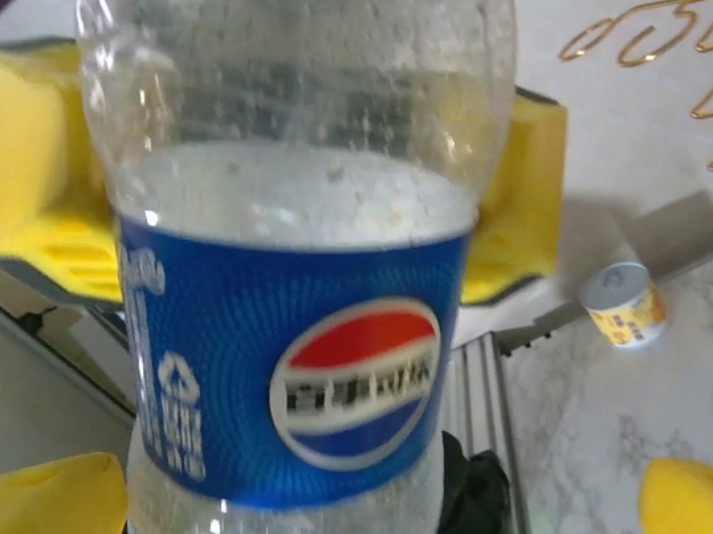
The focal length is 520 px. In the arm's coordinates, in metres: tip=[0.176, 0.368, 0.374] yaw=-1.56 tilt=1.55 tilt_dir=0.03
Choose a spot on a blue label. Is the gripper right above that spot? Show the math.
Blue label: pixel (294, 357)
Spot straight below the gripper: (383, 482)
Gap right in the picture ≈ 0.013 m, ignoring height (the point only appears left of the landing spot because of the viewpoint)
Gap up in the picture ≈ -0.015 m, ignoring height (the point only appears above the landing spot because of the viewpoint)
Picture right, in the arm's axes = (cos(yaw), sin(yaw)) = (cos(-1.56), sin(-1.56)) = (0.011, -1.000)
Picture up, in the arm's axes = (-sin(yaw), cos(yaw)) = (1.000, 0.011)
Move = gap right * picture right + gap up * picture up = 0.013 * (0.011, -1.000) + (-0.015) * (1.000, 0.011) = (-0.015, -0.013) m
New position = tip + move = (0.176, 0.368) + (-0.015, -0.013) = (0.161, 0.355) m
Length of the move = sqrt((-0.015)^2 + (-0.013)^2) = 0.01985 m
Lined up (within 0.02 m)? 0.01985 < 0.02, so yes
